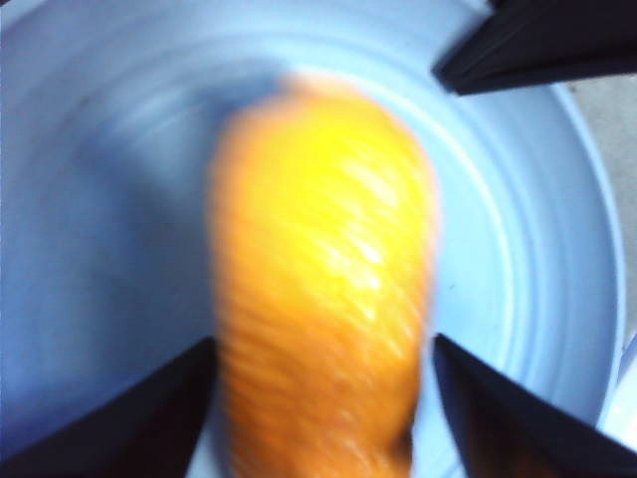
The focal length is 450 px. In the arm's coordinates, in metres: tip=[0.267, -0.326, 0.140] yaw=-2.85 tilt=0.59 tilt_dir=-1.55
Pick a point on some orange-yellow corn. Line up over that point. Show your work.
Orange-yellow corn: at (324, 290)
Where the gripper would land: (329, 348)
Gap right in the image ≈ -0.005 m
Gap up in the image ≈ 0.014 m
Image right, in the arm's axes = (cos(yaw), sin(yaw)) = (cos(-2.85), sin(-2.85)) = (-0.958, -0.287)
Image up, in the arm's axes = (-sin(yaw), cos(yaw)) = (0.287, -0.958)
Move = gap right × image right + gap up × image up = -0.005 × (-0.958, -0.287) + 0.014 × (0.287, -0.958) = (0.009, -0.012) m
Target = tip + move = (0.267, -0.326) + (0.009, -0.012) = (0.276, -0.338) m
Length of the move = √(0.009² + (-0.012)²) = 0.015 m
Lined up to begin with (within 0.02 m)? 0.015 < 0.02, so yes
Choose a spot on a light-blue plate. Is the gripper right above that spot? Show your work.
Light-blue plate: at (101, 199)
Where the gripper would land: (329, 348)
Gap right in the image ≈ -0.066 m
Gap up in the image ≈ 0.043 m
Image right, in the arm's axes = (cos(yaw), sin(yaw)) = (cos(-2.85), sin(-2.85)) = (-0.958, -0.287)
Image up, in the arm's axes = (-sin(yaw), cos(yaw)) = (0.287, -0.958)
Move = gap right × image right + gap up × image up = -0.066 × (-0.958, -0.287) + 0.043 × (0.287, -0.958) = (0.076, -0.022) m
Target = tip + move = (0.267, -0.326) + (0.076, -0.022) = (0.343, -0.348) m
Length of the move = √(0.076² + (-0.022)²) = 0.079 m
Lined up (within 0.02 m)? 0.079 ≥ 0.02, so no
